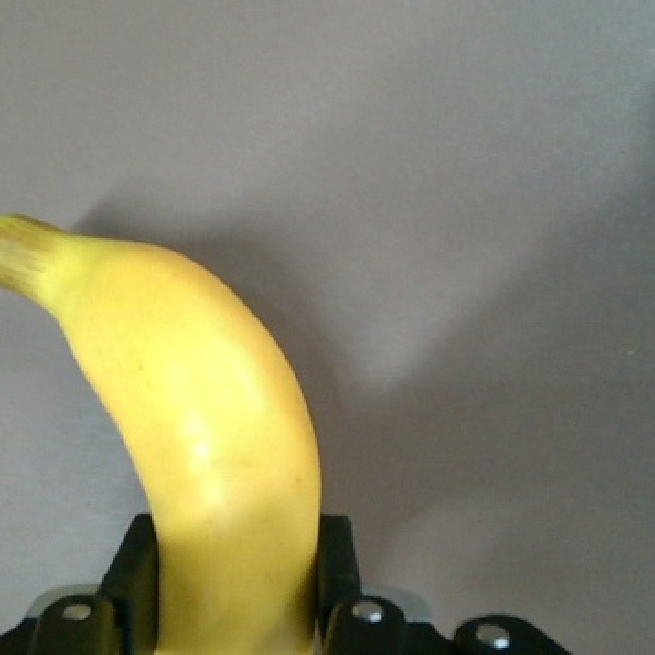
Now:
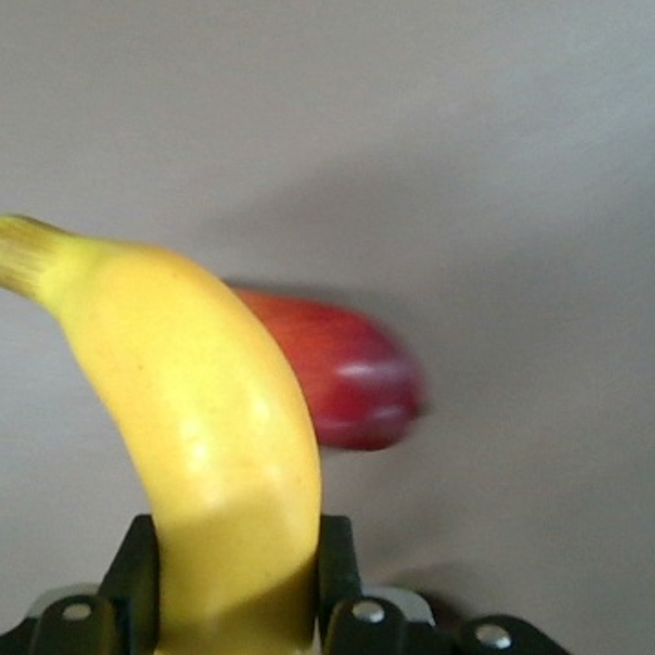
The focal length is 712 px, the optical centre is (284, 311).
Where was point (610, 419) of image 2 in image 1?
out of view
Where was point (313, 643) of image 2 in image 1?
moved
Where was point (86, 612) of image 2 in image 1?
on the gripper
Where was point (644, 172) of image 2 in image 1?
out of view
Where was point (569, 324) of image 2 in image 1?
out of view
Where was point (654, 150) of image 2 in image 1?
out of view
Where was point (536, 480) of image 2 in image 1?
out of view
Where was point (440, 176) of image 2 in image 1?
out of view
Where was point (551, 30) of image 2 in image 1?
out of view
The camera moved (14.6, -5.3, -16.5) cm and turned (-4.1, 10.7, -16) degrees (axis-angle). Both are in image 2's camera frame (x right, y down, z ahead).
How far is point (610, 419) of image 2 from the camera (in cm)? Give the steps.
In image 1: out of view, so can't triangulate
Depth by eye ≈ 36.4 cm
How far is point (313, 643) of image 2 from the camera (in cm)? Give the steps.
In image 1: it moved, so can't triangulate
Depth by eye ≈ 14.9 cm
